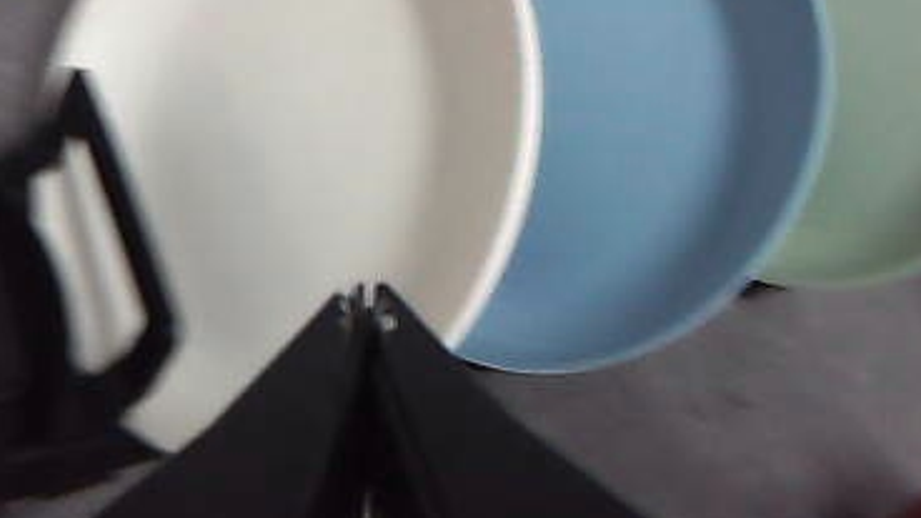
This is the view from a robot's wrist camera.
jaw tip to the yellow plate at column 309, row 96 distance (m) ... 0.24
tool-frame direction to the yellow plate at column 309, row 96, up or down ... down
